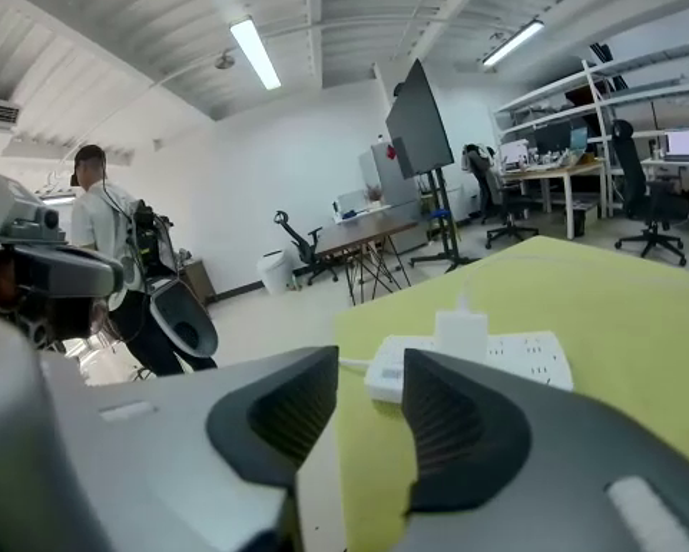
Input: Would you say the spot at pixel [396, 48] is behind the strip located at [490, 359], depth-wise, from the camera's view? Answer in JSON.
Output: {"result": true}
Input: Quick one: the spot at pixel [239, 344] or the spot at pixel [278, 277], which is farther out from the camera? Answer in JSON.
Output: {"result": "spot at pixel [278, 277]"}
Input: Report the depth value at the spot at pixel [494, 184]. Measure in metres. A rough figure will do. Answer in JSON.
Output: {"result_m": 1.8}
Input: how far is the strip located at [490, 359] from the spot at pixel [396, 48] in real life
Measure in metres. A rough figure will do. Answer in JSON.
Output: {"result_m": 3.6}
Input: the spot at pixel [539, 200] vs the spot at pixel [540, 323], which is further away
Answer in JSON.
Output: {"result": "spot at pixel [539, 200]"}
